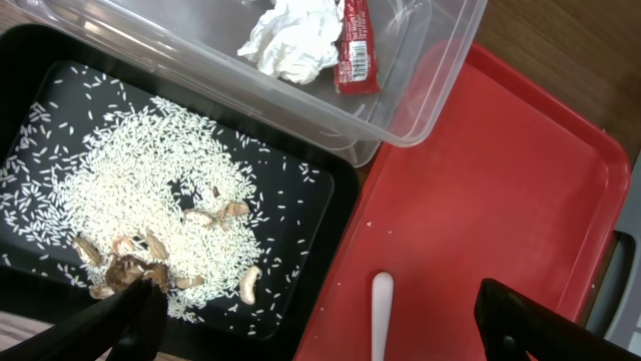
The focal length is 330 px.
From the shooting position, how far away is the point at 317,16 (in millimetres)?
258

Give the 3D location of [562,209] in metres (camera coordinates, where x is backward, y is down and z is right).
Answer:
(-0.373, 0.032, 0.280)

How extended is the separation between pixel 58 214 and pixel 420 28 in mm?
352

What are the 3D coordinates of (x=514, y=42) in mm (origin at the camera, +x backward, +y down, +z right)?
(-354, -153, 213)

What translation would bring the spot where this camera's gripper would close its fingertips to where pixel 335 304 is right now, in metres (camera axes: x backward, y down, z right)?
(-0.213, 0.082, 0.014)

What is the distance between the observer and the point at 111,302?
7.6cm

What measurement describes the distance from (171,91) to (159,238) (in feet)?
0.391

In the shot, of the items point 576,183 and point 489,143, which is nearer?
point 489,143

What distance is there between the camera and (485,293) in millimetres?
90

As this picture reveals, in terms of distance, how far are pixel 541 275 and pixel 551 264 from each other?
0.018 meters

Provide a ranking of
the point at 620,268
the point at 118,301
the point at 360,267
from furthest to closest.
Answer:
the point at 620,268
the point at 360,267
the point at 118,301

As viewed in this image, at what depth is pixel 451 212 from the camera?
0.336 metres

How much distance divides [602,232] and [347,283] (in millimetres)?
315

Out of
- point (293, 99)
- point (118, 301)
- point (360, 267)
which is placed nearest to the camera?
point (118, 301)

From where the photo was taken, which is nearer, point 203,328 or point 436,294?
point 203,328

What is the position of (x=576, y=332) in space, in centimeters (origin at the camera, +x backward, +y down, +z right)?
(-6.3, 2.9, 5.0)

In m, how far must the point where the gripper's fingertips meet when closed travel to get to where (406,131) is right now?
0.149

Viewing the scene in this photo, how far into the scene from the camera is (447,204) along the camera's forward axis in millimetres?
335

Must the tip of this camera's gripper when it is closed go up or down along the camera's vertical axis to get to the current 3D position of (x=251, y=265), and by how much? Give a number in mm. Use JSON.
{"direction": "down", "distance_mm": 40}

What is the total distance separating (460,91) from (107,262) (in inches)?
14.14

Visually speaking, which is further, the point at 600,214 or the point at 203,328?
the point at 600,214

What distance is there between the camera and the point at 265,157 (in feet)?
0.944

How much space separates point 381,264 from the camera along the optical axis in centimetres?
31.8

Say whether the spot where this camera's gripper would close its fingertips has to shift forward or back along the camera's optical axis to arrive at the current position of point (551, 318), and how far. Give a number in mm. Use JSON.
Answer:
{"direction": "back", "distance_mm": 27}

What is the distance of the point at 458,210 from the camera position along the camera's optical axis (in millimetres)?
338

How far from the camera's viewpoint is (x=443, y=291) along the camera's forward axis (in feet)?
1.104

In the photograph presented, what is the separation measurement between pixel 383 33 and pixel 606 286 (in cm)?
39.3
